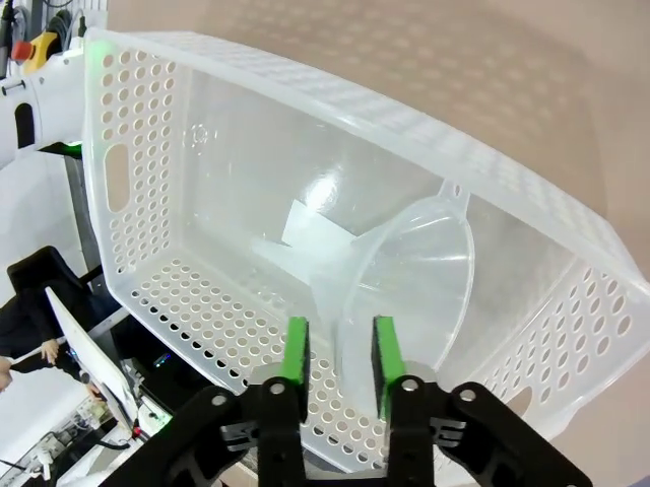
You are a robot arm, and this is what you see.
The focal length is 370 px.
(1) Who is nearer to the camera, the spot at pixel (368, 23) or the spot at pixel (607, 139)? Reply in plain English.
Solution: The spot at pixel (607, 139) is closer to the camera.
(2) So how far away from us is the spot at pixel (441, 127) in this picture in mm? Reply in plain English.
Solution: Looks like 146 mm.
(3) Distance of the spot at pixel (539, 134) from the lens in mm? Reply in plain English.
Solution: 139 mm, roughly.
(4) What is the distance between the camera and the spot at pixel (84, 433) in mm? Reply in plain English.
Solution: About 3156 mm.
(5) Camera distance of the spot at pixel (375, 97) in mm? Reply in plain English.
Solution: Around 152 mm.
